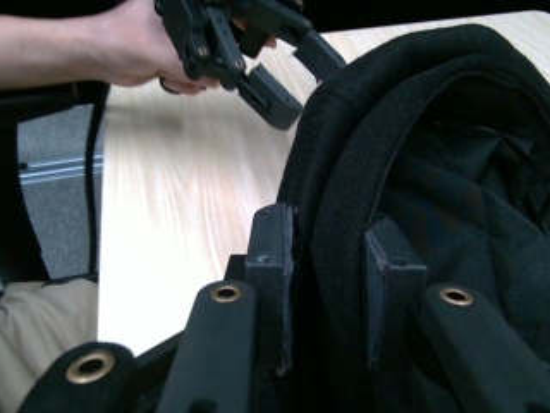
<question>distance camera the spot at pixel x=112, y=314</question>
<answer>24.5 centimetres</answer>
<question>Of the spot at pixel x=112, y=104 and the spot at pixel x=73, y=229, which sits deeper in the scene?</question>
<answer>the spot at pixel x=73, y=229</answer>
<question>For this image, determine the depth of the spot at pixel x=122, y=210.</question>
<answer>29.7 centimetres</answer>
<question>the camera and the spot at pixel x=122, y=162 less than 60 centimetres apart?</question>
<answer>yes</answer>
<question>The spot at pixel x=246, y=162 and the spot at pixel x=334, y=154: which of them is farther from the lens?</question>
<answer>the spot at pixel x=246, y=162</answer>
<question>Estimate how far the spot at pixel x=73, y=229 lies from the spot at pixel x=246, y=162 in the physical scene.</question>
<answer>90.4 centimetres</answer>
<question>Tell me the distance between the spot at pixel x=112, y=104 and the spot at pixel x=122, y=210.</question>
<answer>14.4 centimetres</answer>
